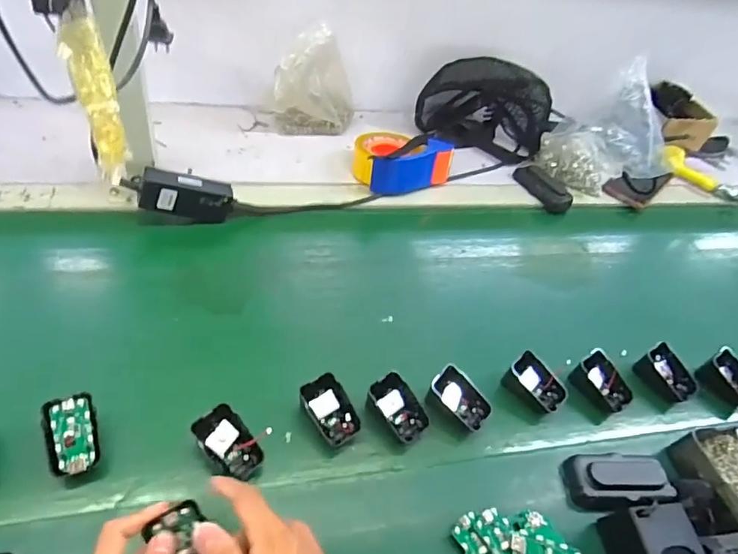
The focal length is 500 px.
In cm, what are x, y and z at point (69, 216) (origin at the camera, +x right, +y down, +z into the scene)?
(-40.5, -8.2, 66.0)

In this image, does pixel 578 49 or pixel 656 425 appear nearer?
pixel 656 425

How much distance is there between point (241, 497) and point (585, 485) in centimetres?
34.7

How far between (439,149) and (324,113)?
21.9 centimetres

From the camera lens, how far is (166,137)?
0.794 metres

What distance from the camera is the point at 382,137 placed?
2.755ft

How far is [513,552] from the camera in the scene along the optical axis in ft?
1.532

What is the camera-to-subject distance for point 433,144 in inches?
32.16

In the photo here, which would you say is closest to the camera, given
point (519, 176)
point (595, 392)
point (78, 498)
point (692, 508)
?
point (78, 498)

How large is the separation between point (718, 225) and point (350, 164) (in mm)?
712

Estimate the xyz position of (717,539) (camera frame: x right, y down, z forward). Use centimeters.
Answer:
(32.3, 24.4, 48.4)

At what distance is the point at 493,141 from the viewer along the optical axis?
39.19 inches

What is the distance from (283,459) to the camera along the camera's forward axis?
1.659 feet

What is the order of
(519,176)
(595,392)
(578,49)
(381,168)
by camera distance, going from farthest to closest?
1. (578,49)
2. (519,176)
3. (381,168)
4. (595,392)

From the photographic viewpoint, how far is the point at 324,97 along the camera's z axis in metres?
0.867

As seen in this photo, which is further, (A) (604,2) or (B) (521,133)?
(A) (604,2)

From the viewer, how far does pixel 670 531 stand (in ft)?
1.529

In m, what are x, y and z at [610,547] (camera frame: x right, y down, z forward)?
(0.230, 0.258, 0.492)

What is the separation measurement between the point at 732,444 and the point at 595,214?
0.479m

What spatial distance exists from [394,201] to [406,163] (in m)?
0.062

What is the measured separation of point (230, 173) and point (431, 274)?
352 mm

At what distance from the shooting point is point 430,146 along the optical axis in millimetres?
814

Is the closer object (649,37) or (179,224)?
(179,224)
